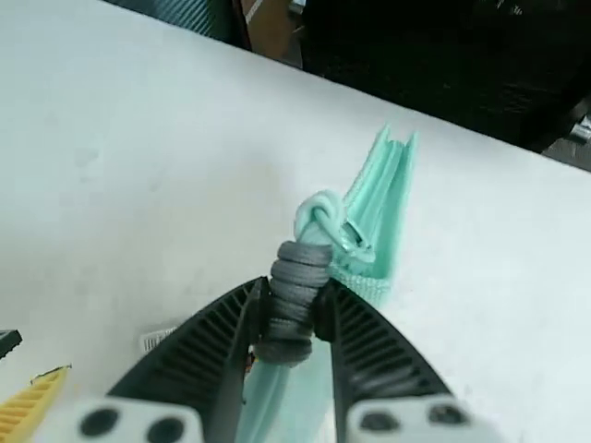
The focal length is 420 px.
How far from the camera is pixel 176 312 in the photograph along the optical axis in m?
0.36

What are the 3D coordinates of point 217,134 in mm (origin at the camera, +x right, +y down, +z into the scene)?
(-92, -93, 442)

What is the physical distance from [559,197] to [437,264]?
5.97 inches

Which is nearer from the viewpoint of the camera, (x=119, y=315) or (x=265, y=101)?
(x=119, y=315)

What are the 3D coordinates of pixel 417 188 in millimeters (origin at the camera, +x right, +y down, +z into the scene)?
(115, -33, 421)

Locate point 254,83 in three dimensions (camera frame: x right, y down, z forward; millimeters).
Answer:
(-56, -157, 473)

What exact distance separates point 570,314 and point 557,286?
0.03 metres

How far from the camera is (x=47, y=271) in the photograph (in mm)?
367

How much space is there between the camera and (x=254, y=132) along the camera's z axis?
0.45m

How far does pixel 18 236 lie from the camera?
38.0cm

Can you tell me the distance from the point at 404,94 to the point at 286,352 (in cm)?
54.4

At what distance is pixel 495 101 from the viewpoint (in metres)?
0.56

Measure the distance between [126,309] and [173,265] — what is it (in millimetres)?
53

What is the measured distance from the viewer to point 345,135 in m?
0.45

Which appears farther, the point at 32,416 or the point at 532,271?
the point at 532,271

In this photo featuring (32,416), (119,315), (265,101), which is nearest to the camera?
(32,416)

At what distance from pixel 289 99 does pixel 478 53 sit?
24.3cm

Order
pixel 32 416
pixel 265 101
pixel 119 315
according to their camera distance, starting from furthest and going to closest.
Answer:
pixel 265 101 → pixel 119 315 → pixel 32 416

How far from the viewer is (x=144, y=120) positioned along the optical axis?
445mm

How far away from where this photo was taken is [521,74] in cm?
50.9

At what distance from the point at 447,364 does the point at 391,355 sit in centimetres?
28.5

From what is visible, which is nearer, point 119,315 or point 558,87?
point 119,315

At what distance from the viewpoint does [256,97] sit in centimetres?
46.5
